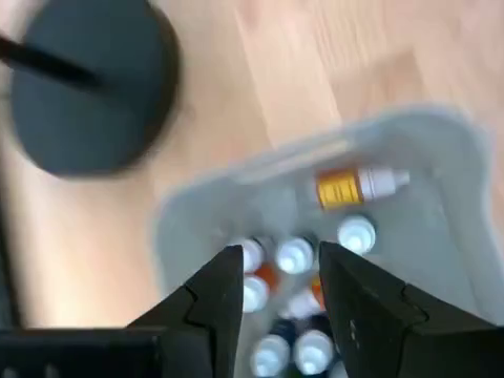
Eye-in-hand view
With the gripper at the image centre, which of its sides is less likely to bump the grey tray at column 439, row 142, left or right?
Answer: left
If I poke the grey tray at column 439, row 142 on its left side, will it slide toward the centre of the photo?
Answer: no
